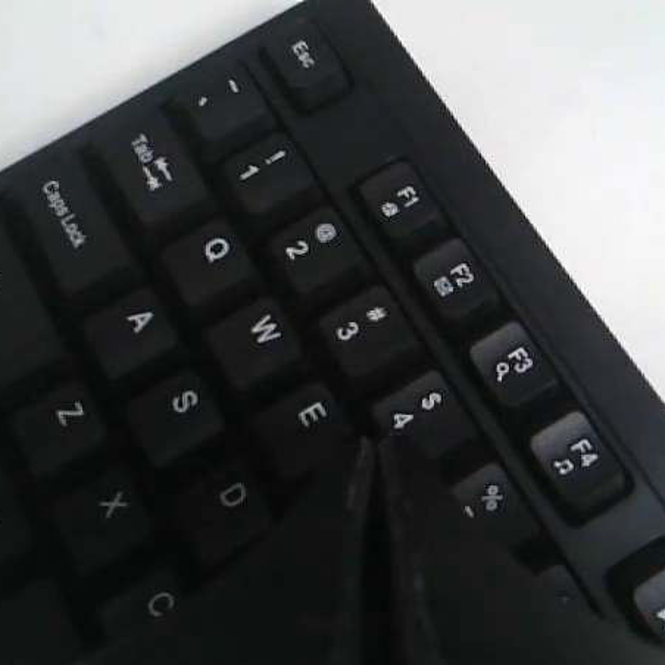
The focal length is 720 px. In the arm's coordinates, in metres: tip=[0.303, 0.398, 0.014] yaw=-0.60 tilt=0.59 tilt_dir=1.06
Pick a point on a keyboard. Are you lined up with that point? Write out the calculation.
Keyboard: pixel (267, 265)
Going straight down, the gripper lands at: (375, 525)
Gap right in the picture ≈ -0.021 m
Gap up in the picture ≈ 0.049 m
Picture right, in the arm's axes = (cos(yaw), sin(yaw)) = (cos(-0.60), sin(-0.60)) = (0.825, -0.565)
Picture up, in the arm's axes = (-sin(yaw), cos(yaw)) = (0.565, 0.825)
Move = gap right × picture right + gap up × picture up = -0.021 × (0.825, -0.565) + 0.049 × (0.565, 0.825) = (0.010, 0.052) m
New position = tip + move = (0.303, 0.398) + (0.010, 0.052) = (0.313, 0.450) m
Distance to move = √(0.010² + 0.052²) = 0.053 m
Lined up (within 0.02 m)? 0.053 ≥ 0.02, so no
